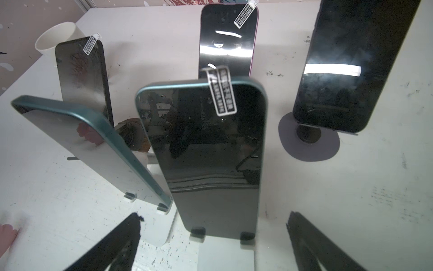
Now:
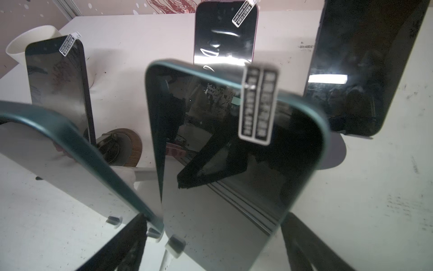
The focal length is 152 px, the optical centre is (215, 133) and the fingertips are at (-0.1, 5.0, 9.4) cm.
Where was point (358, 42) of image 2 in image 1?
[350, 45]
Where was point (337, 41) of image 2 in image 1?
[330, 43]
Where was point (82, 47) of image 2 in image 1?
[102, 46]
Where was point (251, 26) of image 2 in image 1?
[252, 28]
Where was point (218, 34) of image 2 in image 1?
[221, 35]
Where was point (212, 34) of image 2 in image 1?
[216, 34]
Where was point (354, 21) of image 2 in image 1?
[346, 26]
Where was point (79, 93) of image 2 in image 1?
[100, 87]
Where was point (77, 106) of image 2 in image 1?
[99, 99]
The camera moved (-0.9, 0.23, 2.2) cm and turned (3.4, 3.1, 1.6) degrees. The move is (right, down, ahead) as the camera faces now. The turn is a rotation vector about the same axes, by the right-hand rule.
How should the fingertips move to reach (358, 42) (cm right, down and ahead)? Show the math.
Same point in image 1: (350, 45)
Lens distortion: small
With the camera's turn undone = (350, 45) rotated by (-3.4, -3.1, -1.6) degrees = (330, 57)
Shift in x = 330 − 358 = -28 px
Pixels from centre = 330 − 215 = 115 px
Depth = (focal length × move right − pixels from centre × move ahead) ÷ shift = (152 × (-0.9) − 115 × 2.2) ÷ (-28) = (-136.8 − 253) ÷ (-28) = -389.8 ÷ (-28) = 13.9 cm
Right of the camera ≈ 13.1 cm
Down from the camera ≈ -7.8 cm
Offset = (right, down, depth) − fingertips = (13.1, -7.8, 13.9) − (-0.1, 5.0, 9.4) = (13.2, -12.8, 4.5) cm
Between the fingers? no
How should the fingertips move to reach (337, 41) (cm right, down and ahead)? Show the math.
Same point in image 1: (330, 43)
Lens distortion: small
With the camera's turn undone = (330, 43) rotated by (-3.4, -3.1, -1.6) degrees = (312, 55)
Shift in x = 312 − 337 = -25 px
Pixels from centre = 312 − 215 = 97 px
Depth = (focal length × move right − pixels from centre × move ahead) ÷ shift = (152 × (-0.9) − 97 × 2.2) ÷ (-25) = (-136.8 − 213.4) ÷ (-25) = -350.2 ÷ (-25) = 14.0 cm
Right of the camera ≈ 11.2 cm
Down from the camera ≈ -7.9 cm
Offset = (right, down, depth) − fingertips = (11.2, -7.9, 14.0) − (-0.1, 5.0, 9.4) = (11.3, -12.9, 4.6) cm
Between the fingers? no
